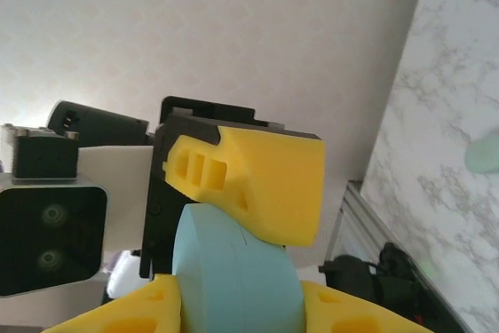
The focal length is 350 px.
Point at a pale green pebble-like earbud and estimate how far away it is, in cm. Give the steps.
Location: (494, 153)
Endpoints: (493, 134), (493, 172)
Size in the image = 172 - 134 = 38 px
True size ≈ 4.2 cm
Distance from the camera = focal length × true size / size in the image = 350 × 4.2 / 38 = 38.7 cm
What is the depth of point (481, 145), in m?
0.397
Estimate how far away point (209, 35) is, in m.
0.649
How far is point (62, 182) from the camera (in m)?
0.134
